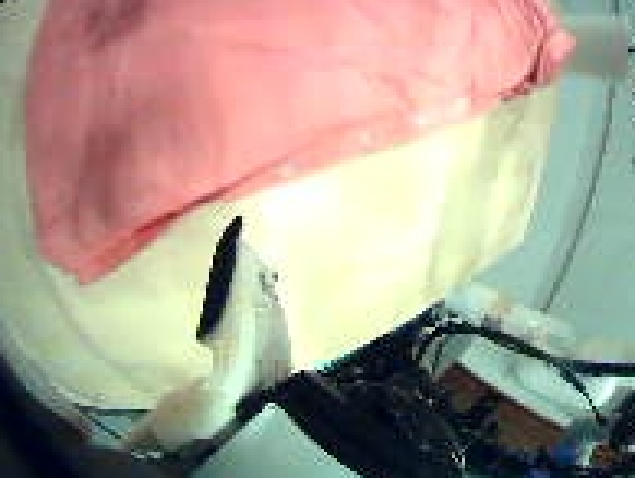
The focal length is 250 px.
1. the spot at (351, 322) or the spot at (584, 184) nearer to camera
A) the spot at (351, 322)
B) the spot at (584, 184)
A) the spot at (351, 322)
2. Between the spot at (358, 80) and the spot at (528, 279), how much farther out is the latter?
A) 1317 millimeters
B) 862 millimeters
B) 862 millimeters
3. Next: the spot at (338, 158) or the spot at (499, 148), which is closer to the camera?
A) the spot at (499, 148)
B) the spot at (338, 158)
B) the spot at (338, 158)
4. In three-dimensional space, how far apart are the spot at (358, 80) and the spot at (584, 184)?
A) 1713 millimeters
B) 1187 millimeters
B) 1187 millimeters
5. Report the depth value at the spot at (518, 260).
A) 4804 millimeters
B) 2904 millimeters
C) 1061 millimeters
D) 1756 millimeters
C) 1061 millimeters
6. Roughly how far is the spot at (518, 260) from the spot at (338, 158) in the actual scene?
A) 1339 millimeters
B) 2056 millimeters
A) 1339 millimeters
